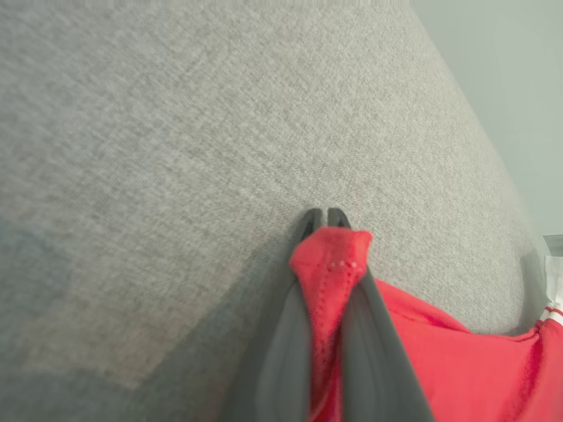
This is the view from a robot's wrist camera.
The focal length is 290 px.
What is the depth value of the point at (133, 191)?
7.2 centimetres
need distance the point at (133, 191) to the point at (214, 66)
4.4 centimetres
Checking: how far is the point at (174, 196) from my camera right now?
7.6 centimetres
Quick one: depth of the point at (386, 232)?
12.0 centimetres
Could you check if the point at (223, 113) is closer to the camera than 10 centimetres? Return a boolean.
True
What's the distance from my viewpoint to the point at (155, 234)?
7.3 centimetres
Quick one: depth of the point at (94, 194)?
6.8 centimetres
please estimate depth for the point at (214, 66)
8.7 centimetres
